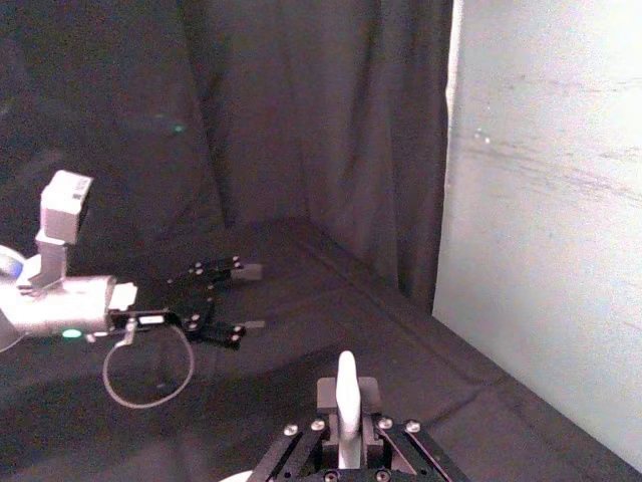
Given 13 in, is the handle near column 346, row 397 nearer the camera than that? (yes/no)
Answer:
Yes.
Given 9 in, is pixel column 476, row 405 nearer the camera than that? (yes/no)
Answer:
No.
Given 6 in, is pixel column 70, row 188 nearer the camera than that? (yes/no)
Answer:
No.
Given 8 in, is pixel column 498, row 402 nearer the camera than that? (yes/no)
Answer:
No.
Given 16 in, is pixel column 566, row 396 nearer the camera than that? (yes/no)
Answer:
No.
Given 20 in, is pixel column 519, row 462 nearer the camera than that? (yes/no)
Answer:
Yes.
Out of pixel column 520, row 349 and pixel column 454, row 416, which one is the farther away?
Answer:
Pixel column 520, row 349.
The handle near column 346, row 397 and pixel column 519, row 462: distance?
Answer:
12.3 in.
